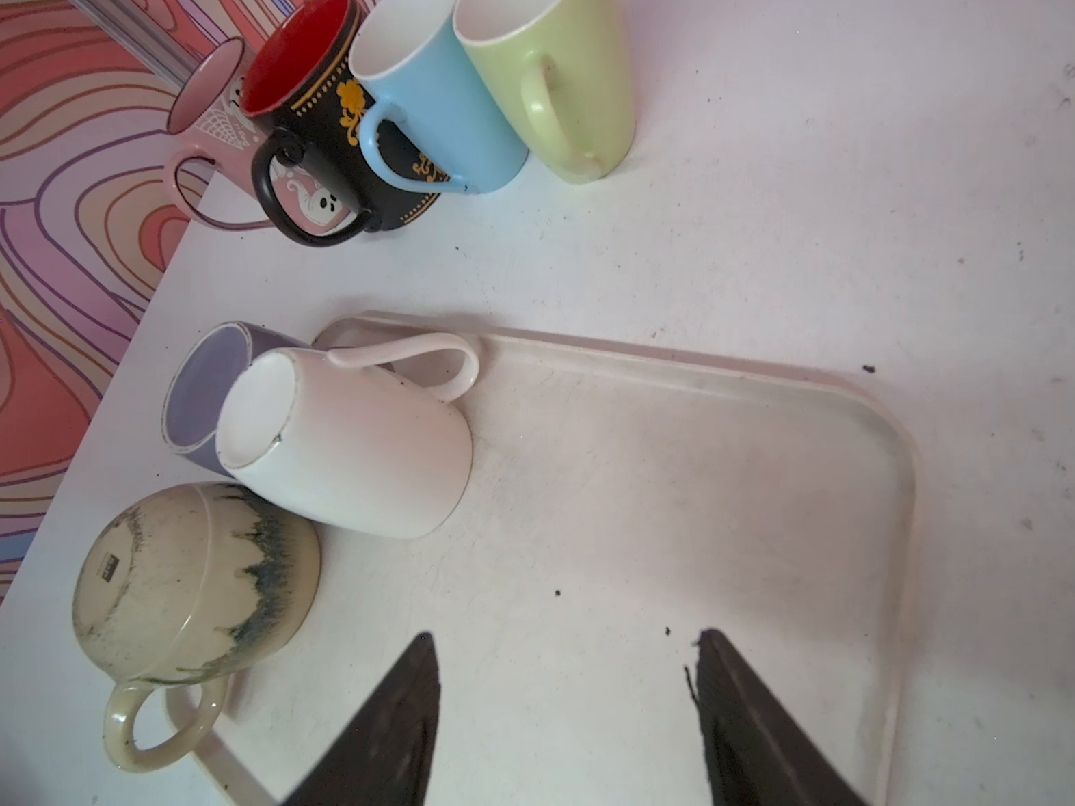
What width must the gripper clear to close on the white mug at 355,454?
8.1 centimetres
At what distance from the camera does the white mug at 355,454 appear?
20.5 centimetres
